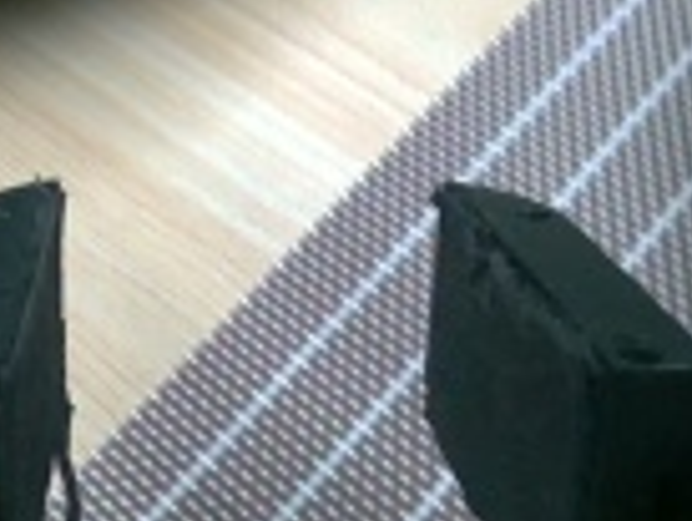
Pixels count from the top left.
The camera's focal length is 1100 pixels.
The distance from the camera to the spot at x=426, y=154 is 17 centimetres.
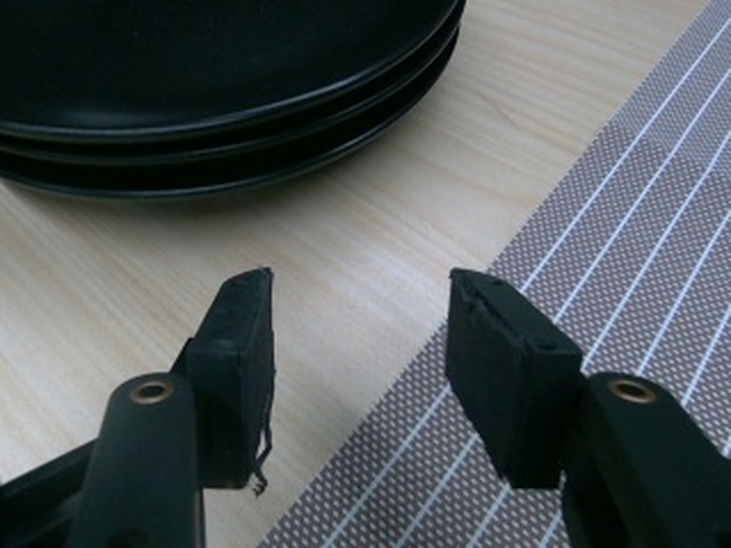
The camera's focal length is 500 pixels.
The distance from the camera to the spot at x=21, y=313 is 14 centimetres.
